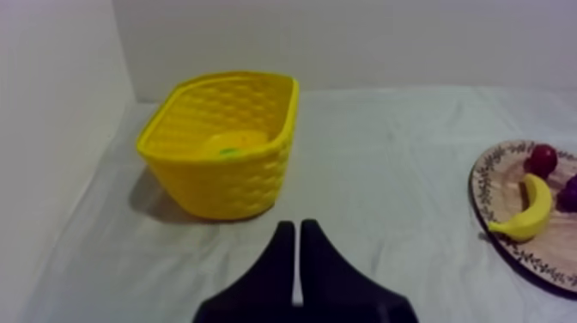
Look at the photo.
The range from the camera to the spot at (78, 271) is 35.1 cm.
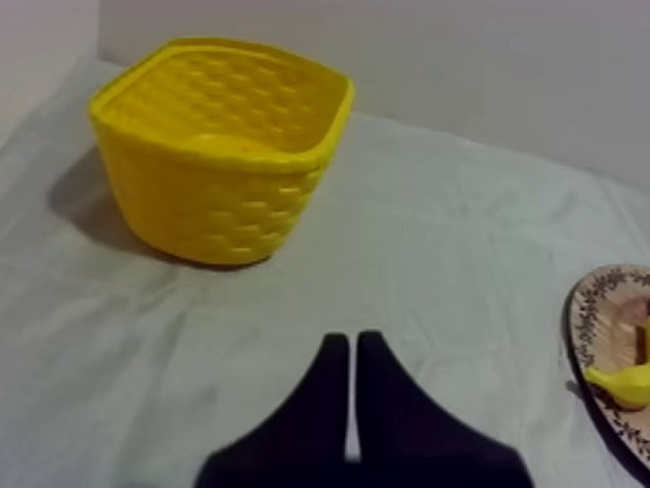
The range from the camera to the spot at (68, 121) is 51.8 cm.
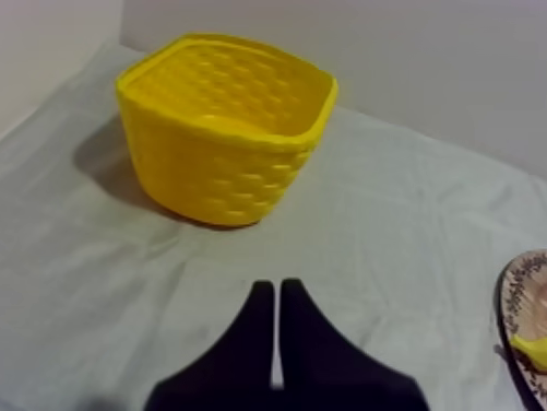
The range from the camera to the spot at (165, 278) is 34.2 cm.
